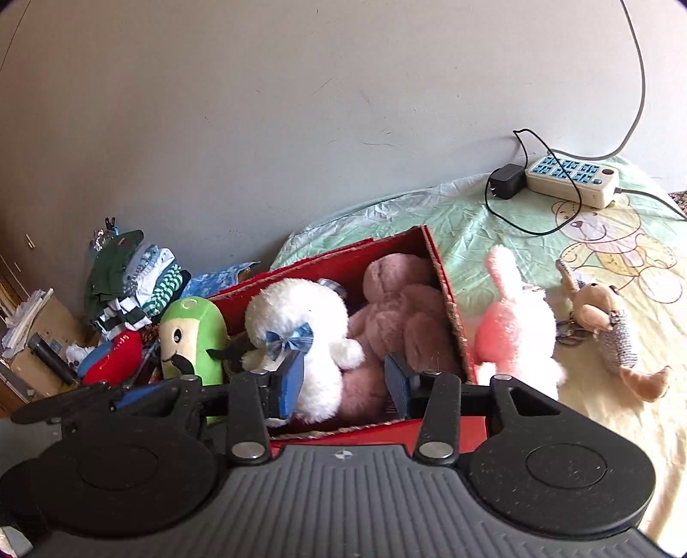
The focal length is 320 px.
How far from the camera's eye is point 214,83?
54.0cm

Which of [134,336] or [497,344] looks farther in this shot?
[134,336]

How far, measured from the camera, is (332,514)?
0.041 m

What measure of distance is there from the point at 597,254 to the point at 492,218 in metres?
0.189

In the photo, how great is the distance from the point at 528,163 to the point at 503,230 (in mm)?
218

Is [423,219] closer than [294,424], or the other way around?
[294,424]

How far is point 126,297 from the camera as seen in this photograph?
2.030ft

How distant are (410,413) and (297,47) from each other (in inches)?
24.32

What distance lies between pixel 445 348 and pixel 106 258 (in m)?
0.754

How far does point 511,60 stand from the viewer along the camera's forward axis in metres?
0.417

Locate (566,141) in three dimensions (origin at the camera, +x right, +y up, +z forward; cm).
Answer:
(43.9, 27.2, 48.0)

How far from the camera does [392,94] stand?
514mm

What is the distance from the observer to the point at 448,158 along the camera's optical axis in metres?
0.570

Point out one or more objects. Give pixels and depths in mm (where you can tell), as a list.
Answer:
- mauve plush (399, 309): 243 mm
- red box (451, 301): 207 mm
- bedsheet (623, 266)

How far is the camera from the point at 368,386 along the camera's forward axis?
0.703 ft

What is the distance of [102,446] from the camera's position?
0.151ft

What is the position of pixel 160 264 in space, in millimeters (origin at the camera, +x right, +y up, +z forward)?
(-469, 35, 717)

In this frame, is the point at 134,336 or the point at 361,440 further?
the point at 134,336
